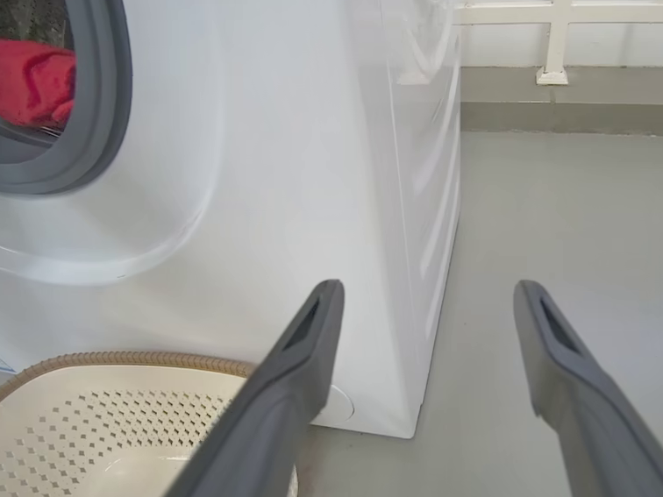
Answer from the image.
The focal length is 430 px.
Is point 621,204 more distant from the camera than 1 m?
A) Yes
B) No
B)
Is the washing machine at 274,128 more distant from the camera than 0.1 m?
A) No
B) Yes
B)
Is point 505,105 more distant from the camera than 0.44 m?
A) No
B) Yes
B)
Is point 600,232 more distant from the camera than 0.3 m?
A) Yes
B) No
A)
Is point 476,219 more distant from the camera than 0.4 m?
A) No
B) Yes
B)
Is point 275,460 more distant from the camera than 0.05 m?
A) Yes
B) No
A)
